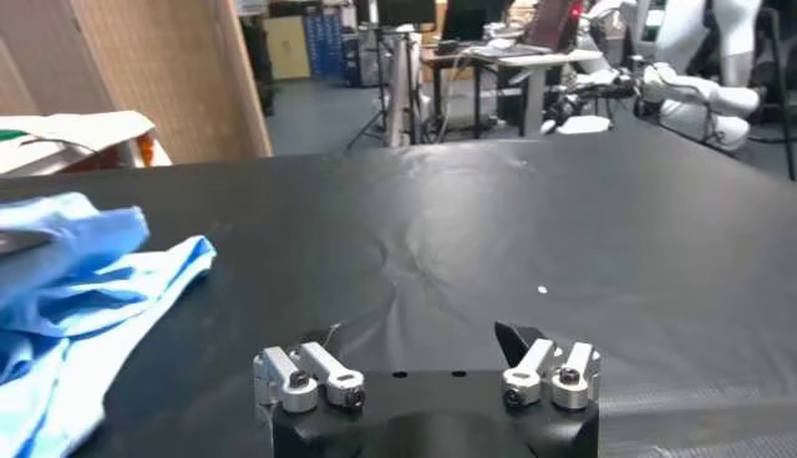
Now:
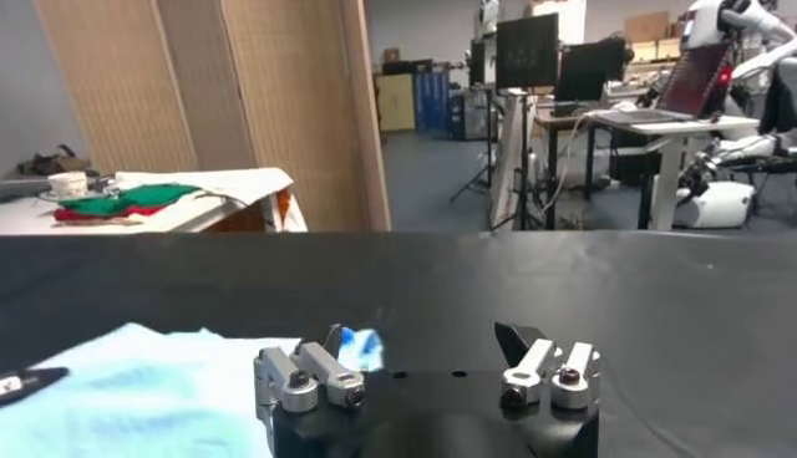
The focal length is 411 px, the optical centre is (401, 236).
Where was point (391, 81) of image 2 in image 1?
[280, 24]
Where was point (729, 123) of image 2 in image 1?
[579, 55]
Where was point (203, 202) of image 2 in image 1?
[34, 148]
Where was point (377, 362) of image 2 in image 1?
[198, 267]
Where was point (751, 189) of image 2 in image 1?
[608, 122]
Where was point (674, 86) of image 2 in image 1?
[538, 22]
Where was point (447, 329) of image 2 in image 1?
[277, 233]
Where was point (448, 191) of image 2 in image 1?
[345, 138]
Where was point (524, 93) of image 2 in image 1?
[407, 31]
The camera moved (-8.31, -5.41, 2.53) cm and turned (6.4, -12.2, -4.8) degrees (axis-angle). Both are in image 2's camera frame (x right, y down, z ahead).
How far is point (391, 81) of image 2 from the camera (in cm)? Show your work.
Match in image 1: (280, 24)
Lens distortion: small
With the camera's turn undone = (280, 24) rotated by (-6.4, 12.2, 4.8) degrees = (389, 80)
Parallax in x = 389 - 391 = -2 px, too small to triangulate
Depth ~ 653.2 cm
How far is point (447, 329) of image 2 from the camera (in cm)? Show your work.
Match in image 1: (277, 233)
Lens distortion: small
With the camera's turn undone = (277, 233) rotated by (-6.4, 12.2, 4.8) degrees = (366, 272)
Parallax in x = 366 - 447 = -81 px
Pixels from centre = 366 - 401 = -35 px
Depth = (focal length * move right - pixels from centre * move ahead) / parallax = (411 * (-8.31) - (-35) * 2.53) / (-81) = (-3415.41 - (-88.55)) / (-81) = -3326.86 / (-81) = 41.1 cm
